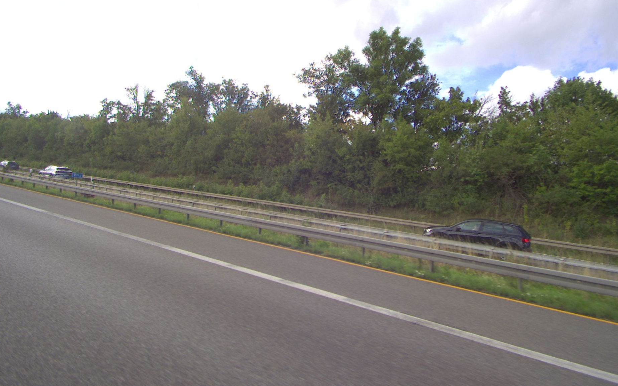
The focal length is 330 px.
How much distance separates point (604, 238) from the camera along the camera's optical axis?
19043 mm

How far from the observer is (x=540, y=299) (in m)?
7.19

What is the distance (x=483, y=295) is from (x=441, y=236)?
210 inches

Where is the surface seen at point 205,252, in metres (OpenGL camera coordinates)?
(-2.50, -1.38, -7.87)

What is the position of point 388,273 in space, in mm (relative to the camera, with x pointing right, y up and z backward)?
(2026, -1968, -8320)

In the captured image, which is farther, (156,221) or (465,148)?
(465,148)

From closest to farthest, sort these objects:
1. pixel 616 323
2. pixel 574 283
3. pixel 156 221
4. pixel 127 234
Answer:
pixel 616 323
pixel 574 283
pixel 127 234
pixel 156 221

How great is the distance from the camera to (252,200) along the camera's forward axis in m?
29.5

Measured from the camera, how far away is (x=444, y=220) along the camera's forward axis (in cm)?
2343

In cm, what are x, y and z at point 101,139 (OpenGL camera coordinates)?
(-3335, 830, -5293)

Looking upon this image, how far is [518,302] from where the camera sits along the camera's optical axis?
6.92 meters

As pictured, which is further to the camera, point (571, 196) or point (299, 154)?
point (299, 154)

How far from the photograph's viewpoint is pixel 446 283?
810 cm

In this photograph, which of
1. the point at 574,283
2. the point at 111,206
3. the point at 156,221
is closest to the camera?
the point at 574,283

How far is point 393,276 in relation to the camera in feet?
26.3

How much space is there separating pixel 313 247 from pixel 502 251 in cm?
667

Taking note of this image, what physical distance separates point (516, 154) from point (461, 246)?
1445cm

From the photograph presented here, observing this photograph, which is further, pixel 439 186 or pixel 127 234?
pixel 439 186

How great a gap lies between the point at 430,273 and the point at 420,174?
17.8 meters

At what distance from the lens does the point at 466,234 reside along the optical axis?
14134 millimetres

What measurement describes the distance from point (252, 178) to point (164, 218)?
18808mm

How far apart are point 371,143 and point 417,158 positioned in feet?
15.3

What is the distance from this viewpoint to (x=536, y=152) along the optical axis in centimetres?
2212
